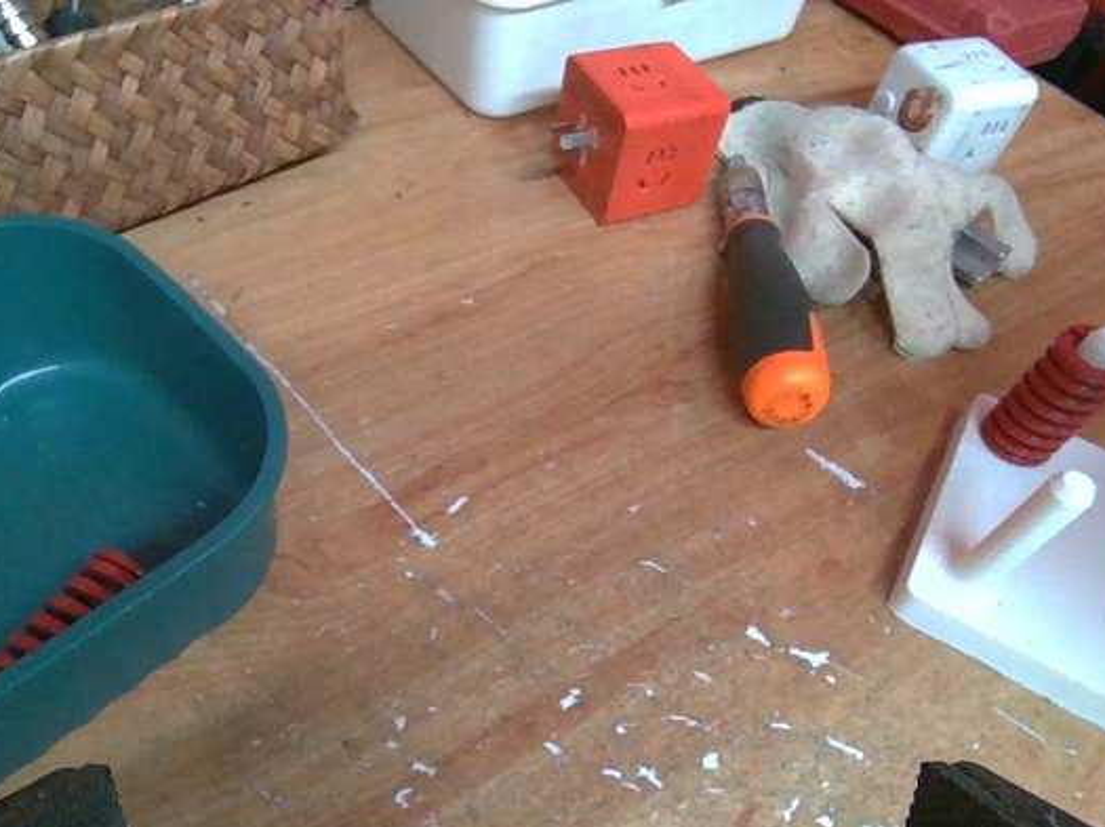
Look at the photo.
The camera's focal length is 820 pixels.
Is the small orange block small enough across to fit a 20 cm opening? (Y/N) Y
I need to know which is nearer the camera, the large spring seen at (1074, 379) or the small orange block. The large spring
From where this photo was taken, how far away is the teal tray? 31.0 cm
